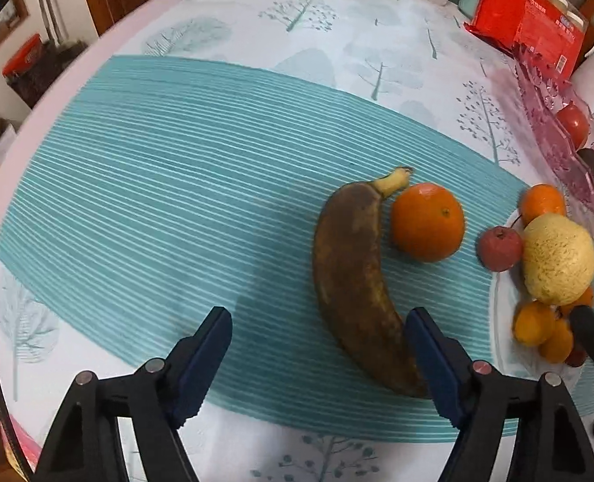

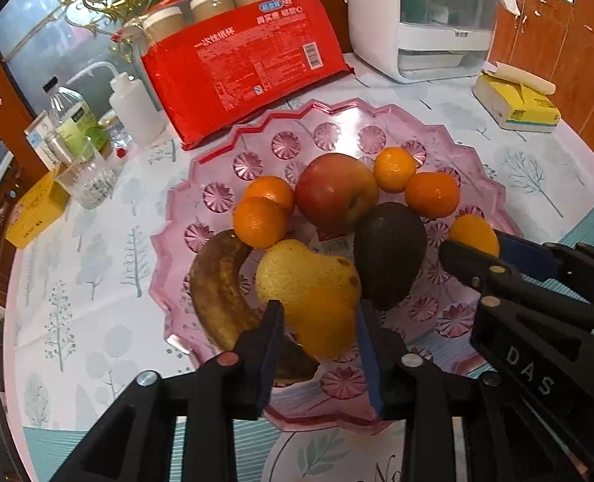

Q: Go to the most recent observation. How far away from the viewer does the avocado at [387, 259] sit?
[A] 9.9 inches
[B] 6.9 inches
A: [B]
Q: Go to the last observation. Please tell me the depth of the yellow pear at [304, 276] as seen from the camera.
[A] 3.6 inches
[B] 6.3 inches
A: [B]
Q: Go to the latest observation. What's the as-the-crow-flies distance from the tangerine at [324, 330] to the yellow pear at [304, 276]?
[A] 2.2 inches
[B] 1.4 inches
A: [B]
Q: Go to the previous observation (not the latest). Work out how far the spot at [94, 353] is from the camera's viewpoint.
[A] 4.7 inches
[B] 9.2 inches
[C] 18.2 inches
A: [A]
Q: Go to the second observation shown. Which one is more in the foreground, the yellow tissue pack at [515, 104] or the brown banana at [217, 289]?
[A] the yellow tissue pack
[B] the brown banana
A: [B]
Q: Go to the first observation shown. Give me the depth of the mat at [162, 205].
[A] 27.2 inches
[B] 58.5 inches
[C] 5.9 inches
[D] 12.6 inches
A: [C]
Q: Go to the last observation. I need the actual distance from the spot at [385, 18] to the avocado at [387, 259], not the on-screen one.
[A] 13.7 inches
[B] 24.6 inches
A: [A]
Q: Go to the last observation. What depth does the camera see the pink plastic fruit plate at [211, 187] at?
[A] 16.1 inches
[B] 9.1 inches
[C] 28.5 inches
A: [B]
